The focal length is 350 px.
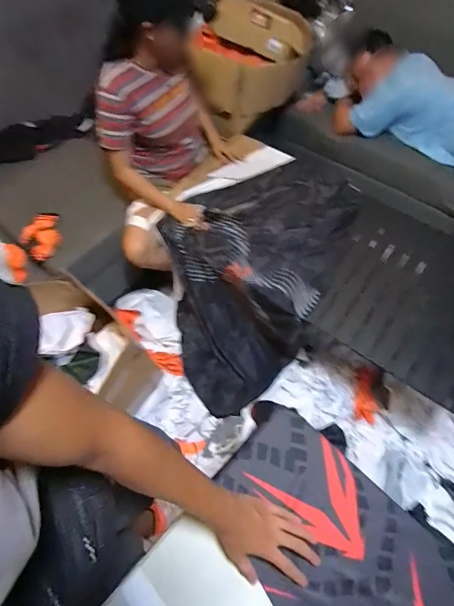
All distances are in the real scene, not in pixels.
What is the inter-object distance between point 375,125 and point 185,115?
0.85m

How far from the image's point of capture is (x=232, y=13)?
1248 millimetres

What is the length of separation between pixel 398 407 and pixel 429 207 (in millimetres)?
905

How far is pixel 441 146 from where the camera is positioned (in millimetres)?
1401

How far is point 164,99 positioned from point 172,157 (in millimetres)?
218

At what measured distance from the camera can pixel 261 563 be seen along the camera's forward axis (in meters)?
0.52

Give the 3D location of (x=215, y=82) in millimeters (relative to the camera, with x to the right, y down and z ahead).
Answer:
(-41, -839, 1295)

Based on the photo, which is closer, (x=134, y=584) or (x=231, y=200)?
(x=134, y=584)

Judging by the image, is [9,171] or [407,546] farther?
[9,171]

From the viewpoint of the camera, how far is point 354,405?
1297mm

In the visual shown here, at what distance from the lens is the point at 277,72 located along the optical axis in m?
1.33

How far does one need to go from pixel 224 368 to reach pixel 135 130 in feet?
3.00

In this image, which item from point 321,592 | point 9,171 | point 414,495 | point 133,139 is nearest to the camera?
point 321,592

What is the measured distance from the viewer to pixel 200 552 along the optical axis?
55.4 centimetres

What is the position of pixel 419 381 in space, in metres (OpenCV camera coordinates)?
(0.557, 0.226, 0.975)

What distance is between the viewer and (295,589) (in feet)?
1.70

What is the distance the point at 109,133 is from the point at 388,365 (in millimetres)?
1161

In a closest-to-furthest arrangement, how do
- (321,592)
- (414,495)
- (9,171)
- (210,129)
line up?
(321,592)
(414,495)
(210,129)
(9,171)

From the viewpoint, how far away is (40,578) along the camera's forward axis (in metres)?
0.36

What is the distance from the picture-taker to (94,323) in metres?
1.29

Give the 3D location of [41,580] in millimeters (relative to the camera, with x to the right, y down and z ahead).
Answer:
(-180, 270, 360)

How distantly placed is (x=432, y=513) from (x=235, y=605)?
873 millimetres

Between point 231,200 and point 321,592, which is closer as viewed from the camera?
point 321,592
